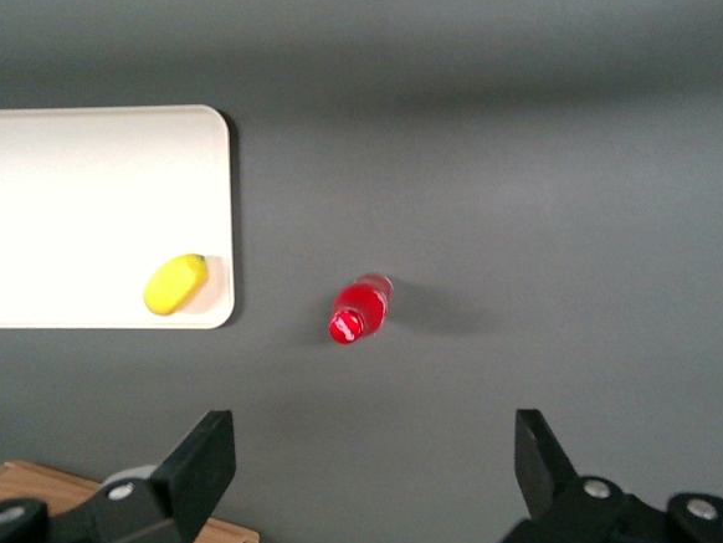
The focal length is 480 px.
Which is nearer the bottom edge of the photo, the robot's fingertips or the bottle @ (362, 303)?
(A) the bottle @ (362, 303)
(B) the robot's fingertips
(B)

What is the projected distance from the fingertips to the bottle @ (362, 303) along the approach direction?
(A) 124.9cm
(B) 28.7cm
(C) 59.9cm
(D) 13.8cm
(B)

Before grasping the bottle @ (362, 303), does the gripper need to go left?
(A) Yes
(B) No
(A)

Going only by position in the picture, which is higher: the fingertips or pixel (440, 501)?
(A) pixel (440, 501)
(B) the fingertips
(B)

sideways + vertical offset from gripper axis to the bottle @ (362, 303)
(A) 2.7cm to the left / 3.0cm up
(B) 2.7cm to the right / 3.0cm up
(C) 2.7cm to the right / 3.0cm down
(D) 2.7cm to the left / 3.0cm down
(D)

